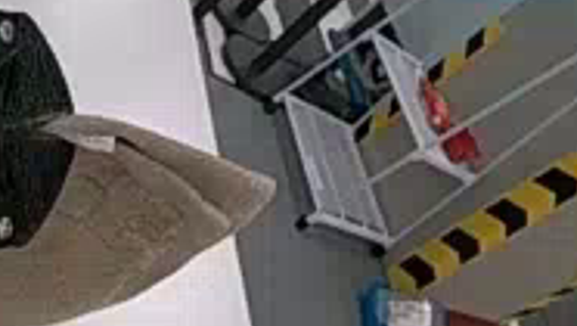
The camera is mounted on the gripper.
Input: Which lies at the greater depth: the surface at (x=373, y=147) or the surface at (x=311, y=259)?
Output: the surface at (x=373, y=147)
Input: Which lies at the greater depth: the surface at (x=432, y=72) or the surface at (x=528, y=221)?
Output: the surface at (x=432, y=72)
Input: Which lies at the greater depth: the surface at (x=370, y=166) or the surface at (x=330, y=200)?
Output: the surface at (x=370, y=166)
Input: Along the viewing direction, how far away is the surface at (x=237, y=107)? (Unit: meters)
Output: 2.37 m
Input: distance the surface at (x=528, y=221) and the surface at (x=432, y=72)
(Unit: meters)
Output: 0.72 m
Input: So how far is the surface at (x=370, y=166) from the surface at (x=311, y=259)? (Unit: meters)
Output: 0.61 m
